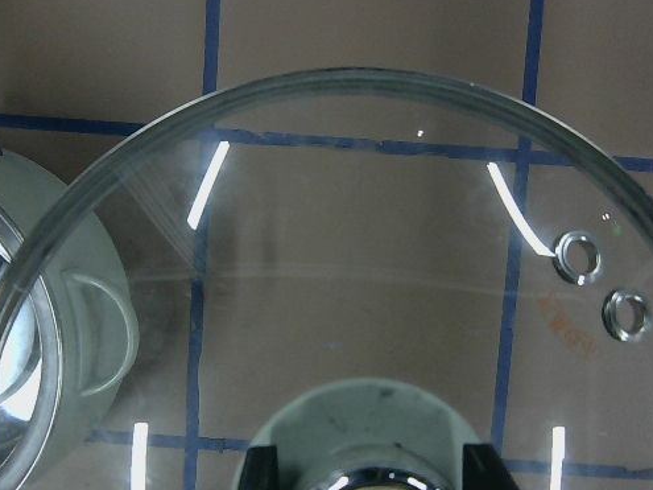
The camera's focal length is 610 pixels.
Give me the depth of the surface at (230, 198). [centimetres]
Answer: 44.3 centimetres
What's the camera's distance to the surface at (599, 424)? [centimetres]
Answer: 46.8 centimetres
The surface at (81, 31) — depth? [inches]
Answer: 17.8 inches
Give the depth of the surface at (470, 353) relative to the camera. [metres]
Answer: 0.466 metres
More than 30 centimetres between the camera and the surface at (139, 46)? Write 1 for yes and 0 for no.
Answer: 1
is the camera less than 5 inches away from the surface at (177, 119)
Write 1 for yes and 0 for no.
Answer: 0
